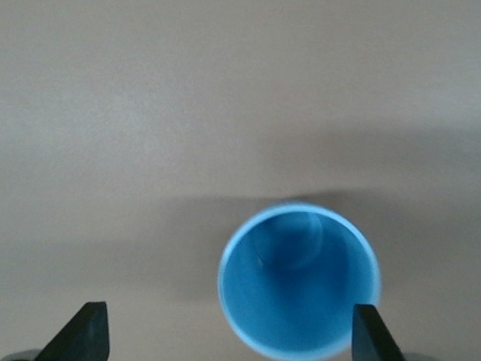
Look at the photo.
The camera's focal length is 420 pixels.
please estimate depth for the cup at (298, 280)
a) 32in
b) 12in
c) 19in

b

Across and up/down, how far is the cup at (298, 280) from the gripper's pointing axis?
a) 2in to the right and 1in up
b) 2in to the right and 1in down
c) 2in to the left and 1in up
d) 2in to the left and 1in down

b

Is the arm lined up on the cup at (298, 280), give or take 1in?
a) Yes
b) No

b

